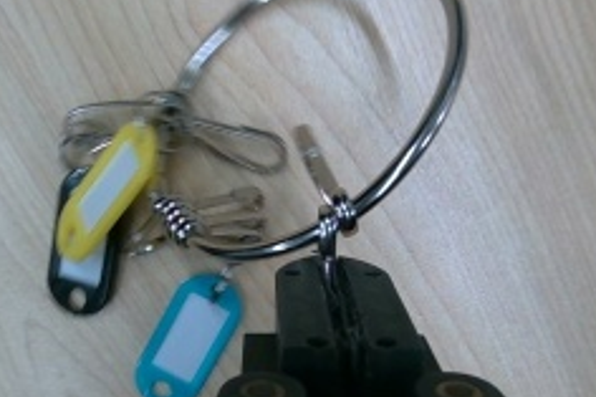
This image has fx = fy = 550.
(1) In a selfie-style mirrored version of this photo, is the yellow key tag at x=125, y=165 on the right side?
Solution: yes
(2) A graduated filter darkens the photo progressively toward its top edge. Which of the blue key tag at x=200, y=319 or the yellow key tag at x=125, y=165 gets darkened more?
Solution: the yellow key tag
